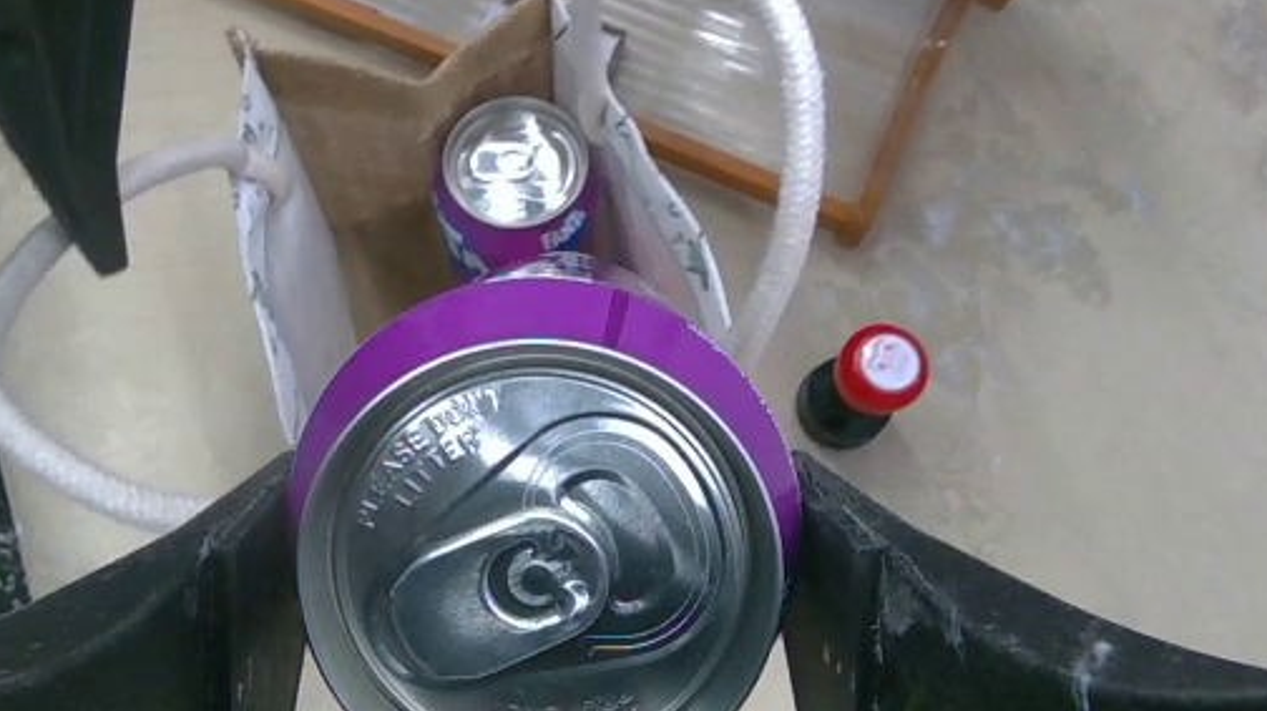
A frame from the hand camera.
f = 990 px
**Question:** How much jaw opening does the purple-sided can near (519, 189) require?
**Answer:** I'd say 5.9 cm.

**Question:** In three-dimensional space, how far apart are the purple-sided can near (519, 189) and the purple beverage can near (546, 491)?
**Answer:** Just about 26.9 cm.

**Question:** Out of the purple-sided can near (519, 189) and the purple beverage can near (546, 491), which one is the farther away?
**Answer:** The purple-sided can lies farther out.

